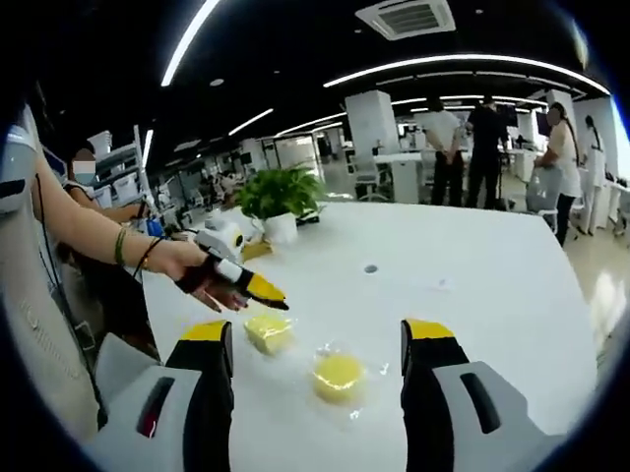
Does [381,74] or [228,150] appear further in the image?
[228,150]

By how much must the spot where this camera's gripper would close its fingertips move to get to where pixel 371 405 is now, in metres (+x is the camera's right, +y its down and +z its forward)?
(0.075, 0.218, 0.105)

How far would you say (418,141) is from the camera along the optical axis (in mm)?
4632

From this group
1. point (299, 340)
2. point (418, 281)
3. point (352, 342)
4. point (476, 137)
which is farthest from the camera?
point (476, 137)

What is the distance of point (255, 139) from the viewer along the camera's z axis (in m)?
5.61

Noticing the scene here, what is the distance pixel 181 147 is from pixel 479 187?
270.40 inches

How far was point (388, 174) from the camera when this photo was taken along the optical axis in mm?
3264

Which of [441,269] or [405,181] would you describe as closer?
[441,269]

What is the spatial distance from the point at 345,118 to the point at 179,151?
15.936 feet

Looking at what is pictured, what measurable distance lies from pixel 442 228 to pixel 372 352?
57.9 cm

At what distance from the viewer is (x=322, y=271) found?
63.4cm

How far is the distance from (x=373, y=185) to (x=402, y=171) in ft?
2.01

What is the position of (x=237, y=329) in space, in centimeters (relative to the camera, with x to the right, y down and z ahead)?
(-19.9, 24.7, 45.5)

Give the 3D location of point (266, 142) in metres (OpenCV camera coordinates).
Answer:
(-1.511, -2.706, 5.685)

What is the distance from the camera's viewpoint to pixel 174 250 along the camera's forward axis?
277 millimetres

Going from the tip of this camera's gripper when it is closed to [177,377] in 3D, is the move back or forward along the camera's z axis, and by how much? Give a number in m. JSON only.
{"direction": "back", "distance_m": 0.079}

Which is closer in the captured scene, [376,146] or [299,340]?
[299,340]

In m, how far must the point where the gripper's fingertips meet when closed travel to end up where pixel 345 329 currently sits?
0.32

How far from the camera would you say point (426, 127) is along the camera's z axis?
2.01 metres

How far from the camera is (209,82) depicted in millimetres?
2383

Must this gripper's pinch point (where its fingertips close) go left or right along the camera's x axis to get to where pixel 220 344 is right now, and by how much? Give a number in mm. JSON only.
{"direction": "left", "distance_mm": 57}

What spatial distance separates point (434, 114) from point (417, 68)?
2.91 meters

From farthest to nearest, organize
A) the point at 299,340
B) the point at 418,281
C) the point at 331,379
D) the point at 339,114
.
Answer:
the point at 339,114
the point at 418,281
the point at 299,340
the point at 331,379

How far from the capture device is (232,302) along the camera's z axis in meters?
0.30

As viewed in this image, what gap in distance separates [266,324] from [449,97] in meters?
6.51

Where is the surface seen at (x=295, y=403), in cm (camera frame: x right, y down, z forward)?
(-3.5, 29.0, 26.1)

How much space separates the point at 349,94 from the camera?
4.72 meters
